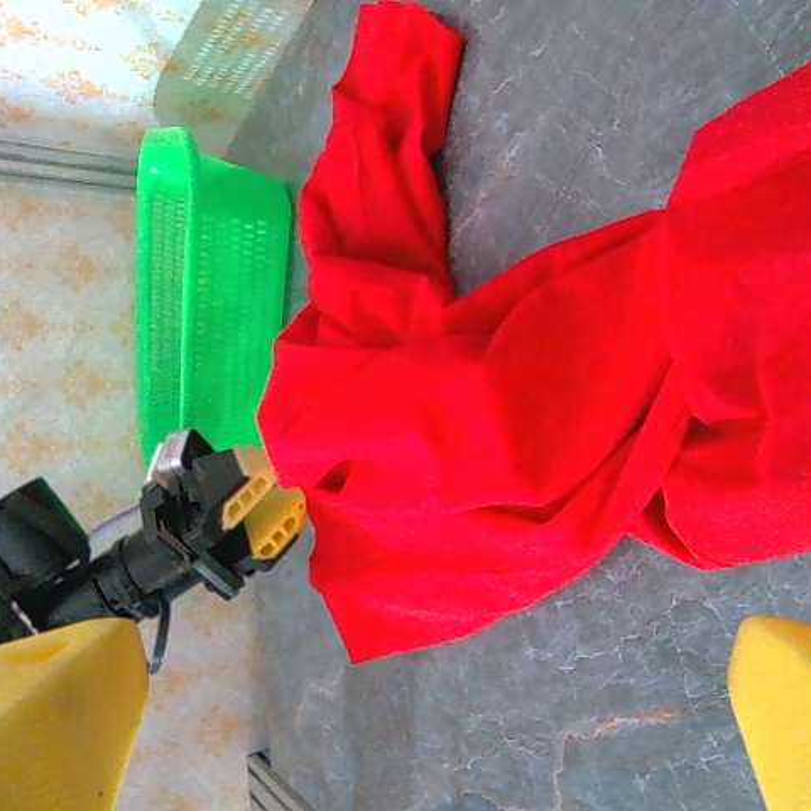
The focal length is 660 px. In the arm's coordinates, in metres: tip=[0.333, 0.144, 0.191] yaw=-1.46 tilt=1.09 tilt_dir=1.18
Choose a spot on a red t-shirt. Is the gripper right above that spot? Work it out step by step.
Red t-shirt: at (563, 372)
Going straight down, the gripper lands: right of the image
Error right in the image ~ -0.118 m
Error up in the image ~ 0.043 m
Image right, in the arm's axes = (cos(yaw), sin(yaw)) = (cos(-1.46), sin(-1.46)) = (0.111, -0.994)
Image up, in the arm's axes = (-sin(yaw), cos(yaw)) = (0.994, 0.111)
Move = error right * image right + error up * image up = -0.118 * (0.111, -0.994) + 0.043 * (0.994, 0.111) = (0.030, 0.122) m
Target = tip + move = (0.333, 0.144) + (0.030, 0.122) = (0.363, 0.266) m
Distance to move = sqrt(0.030**2 + 0.122**2) = 0.126 m
Lined up (within 0.02 m)? 0.126 >= 0.02, so no
